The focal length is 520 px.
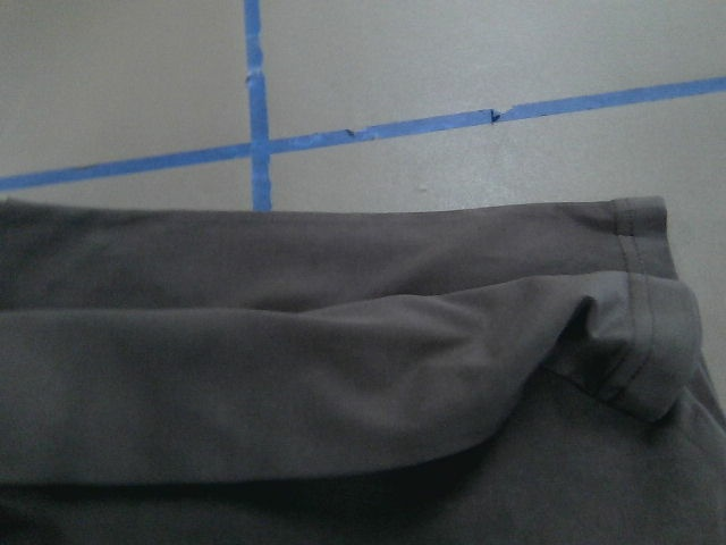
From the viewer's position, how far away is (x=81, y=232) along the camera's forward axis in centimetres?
25.8

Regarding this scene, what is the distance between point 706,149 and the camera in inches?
10.29

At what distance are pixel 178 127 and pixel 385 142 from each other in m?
0.12

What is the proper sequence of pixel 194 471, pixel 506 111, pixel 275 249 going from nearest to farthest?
1. pixel 194 471
2. pixel 275 249
3. pixel 506 111

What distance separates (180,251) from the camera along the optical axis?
249mm

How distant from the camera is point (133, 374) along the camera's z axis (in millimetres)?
217

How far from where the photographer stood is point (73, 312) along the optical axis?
0.758 feet

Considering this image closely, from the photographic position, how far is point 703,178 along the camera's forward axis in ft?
0.83

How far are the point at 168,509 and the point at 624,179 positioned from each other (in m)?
0.25

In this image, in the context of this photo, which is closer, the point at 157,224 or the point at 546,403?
the point at 546,403

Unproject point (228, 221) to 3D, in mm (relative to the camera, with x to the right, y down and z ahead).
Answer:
(-66, -24, 256)

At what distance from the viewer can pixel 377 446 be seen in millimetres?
199

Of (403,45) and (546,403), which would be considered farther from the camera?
(403,45)

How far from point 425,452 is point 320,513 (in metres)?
0.04

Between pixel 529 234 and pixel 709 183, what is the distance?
0.09 metres

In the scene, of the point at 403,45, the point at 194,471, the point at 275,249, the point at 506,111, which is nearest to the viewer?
the point at 194,471

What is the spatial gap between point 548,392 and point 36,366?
0.21 meters

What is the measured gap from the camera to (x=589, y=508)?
0.19m

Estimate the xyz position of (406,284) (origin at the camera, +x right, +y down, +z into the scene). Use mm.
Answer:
(19, 6, 233)

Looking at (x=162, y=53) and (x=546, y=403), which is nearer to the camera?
(x=546, y=403)

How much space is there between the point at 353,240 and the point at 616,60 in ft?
0.61

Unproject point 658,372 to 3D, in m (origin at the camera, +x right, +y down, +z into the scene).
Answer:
(0.108, 0.038, 0.193)

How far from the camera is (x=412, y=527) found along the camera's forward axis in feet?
0.61
